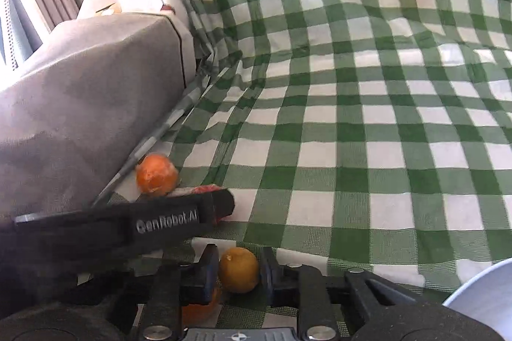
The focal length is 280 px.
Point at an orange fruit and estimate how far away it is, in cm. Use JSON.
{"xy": [155, 174], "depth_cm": 23.6}
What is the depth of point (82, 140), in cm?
21.5
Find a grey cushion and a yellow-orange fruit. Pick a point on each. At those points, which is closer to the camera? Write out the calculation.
Grey cushion: pixel (75, 116), depth ≈ 20.8 cm
Yellow-orange fruit: pixel (238, 269), depth ≈ 15.0 cm
Compare the depths: 15.0 < 20.8
Closer to the camera: yellow-orange fruit
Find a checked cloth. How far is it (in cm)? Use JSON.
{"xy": [372, 105], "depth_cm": 25.5}
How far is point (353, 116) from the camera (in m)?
0.251
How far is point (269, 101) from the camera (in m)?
0.306
